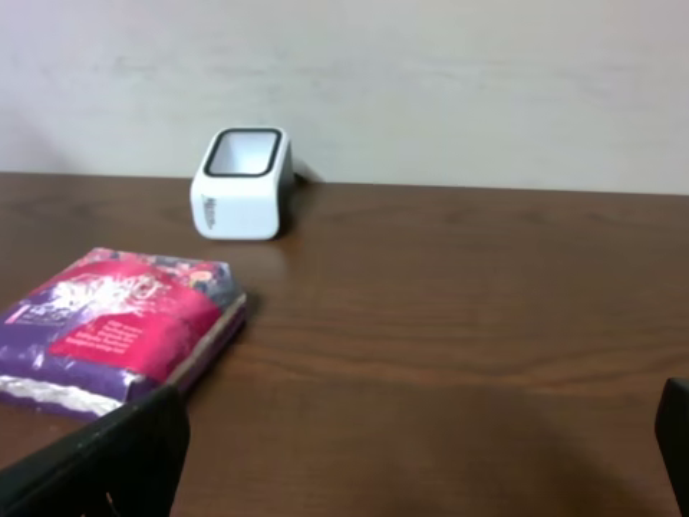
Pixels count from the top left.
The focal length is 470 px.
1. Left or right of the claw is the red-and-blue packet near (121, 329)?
Confirmed: left.
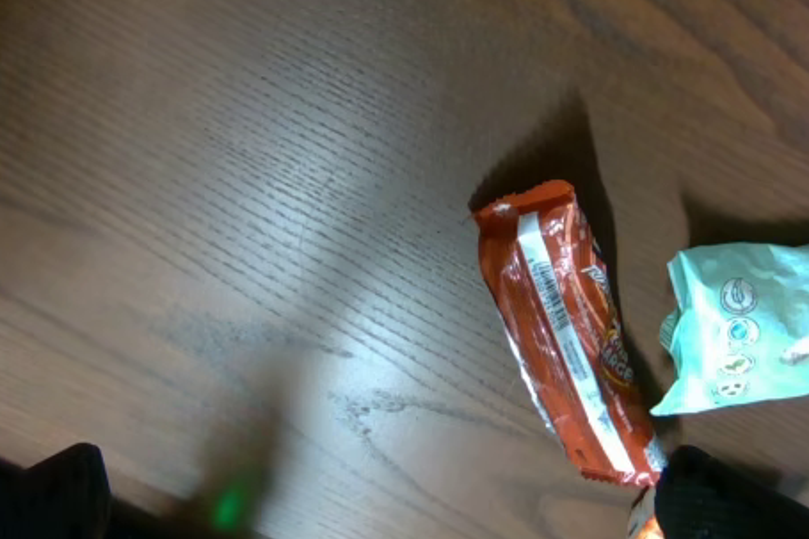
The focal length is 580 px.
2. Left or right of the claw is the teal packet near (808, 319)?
Confirmed: right.
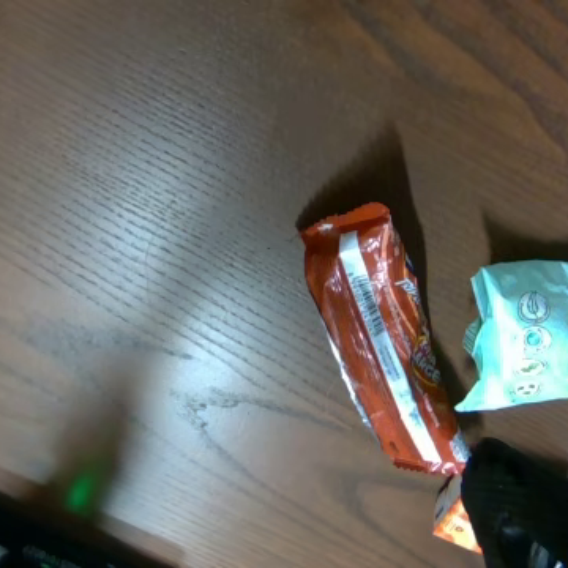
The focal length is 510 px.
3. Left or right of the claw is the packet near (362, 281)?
Confirmed: right.
